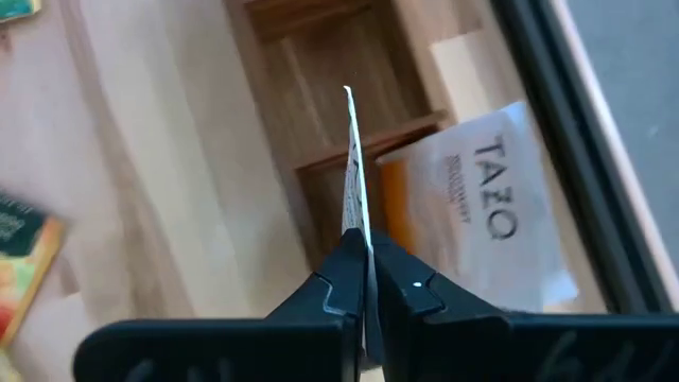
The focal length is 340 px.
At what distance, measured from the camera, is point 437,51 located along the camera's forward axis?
7.80 inches

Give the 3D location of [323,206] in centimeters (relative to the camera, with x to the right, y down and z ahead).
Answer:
(-0.8, 1.0, 18.9)

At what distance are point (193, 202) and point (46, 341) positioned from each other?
4.33 inches

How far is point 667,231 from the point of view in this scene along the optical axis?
192 millimetres

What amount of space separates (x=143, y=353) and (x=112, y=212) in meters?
0.19

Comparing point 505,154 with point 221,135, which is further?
point 221,135

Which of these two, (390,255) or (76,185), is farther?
(76,185)

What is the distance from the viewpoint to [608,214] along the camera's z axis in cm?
17.7

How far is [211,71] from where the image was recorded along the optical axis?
0.20 meters

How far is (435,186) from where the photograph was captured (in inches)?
5.31

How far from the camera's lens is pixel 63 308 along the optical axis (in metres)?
0.19

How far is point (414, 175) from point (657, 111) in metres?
0.17

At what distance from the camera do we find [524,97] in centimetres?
19.5

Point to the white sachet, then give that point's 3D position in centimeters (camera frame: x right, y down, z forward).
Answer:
[490, 229], at (5.2, 1.4, 11.6)

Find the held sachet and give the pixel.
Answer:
(350, 169)

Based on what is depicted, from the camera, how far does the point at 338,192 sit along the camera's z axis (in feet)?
0.62

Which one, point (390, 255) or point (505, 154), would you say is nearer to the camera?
point (390, 255)

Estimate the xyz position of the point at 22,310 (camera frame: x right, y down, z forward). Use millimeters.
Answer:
(-171, 66, 186)

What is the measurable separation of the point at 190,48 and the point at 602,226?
0.25 m
